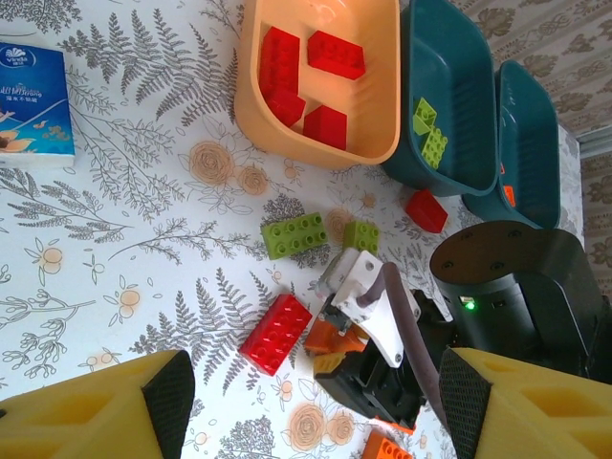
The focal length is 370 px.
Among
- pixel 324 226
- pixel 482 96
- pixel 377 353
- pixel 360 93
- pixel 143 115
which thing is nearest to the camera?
pixel 377 353

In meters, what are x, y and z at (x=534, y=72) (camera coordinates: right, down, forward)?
(0.425, -0.298, 0.696)

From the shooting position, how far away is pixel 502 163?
60.2 centimetres

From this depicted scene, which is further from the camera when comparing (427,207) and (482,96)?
(482,96)

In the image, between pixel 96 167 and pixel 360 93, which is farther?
pixel 360 93

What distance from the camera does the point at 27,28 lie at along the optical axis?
0.865ft

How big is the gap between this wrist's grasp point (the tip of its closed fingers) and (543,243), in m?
0.14

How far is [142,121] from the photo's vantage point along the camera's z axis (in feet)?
0.98

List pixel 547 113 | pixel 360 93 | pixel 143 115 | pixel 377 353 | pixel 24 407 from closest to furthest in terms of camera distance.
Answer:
pixel 24 407 → pixel 377 353 → pixel 143 115 → pixel 360 93 → pixel 547 113

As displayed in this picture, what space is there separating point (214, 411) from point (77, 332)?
119mm

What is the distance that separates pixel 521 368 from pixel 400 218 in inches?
15.00

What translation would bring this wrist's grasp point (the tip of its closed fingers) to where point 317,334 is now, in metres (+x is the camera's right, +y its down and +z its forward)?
(0.006, 0.061, 0.247)

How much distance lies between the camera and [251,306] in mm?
325

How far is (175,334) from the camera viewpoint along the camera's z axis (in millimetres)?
287

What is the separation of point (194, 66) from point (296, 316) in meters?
0.24

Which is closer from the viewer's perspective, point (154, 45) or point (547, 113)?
point (154, 45)

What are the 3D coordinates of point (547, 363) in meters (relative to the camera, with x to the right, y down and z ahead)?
(0.121, 0.068, 0.187)

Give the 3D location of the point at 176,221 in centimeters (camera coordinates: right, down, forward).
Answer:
(-10.7, -0.7, 30.1)

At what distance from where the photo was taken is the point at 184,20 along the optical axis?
331 mm

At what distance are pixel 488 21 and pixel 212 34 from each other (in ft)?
1.64

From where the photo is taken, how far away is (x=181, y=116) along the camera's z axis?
316 mm

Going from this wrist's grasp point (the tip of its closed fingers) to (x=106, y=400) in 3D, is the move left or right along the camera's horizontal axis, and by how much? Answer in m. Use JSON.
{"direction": "left", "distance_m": 0.039}

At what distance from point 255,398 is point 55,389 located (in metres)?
0.27

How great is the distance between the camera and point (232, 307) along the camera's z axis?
0.32 meters

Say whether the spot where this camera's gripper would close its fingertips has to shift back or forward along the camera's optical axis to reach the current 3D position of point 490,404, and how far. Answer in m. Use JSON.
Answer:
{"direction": "back", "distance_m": 0.025}

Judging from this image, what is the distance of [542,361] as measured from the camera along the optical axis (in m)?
0.19
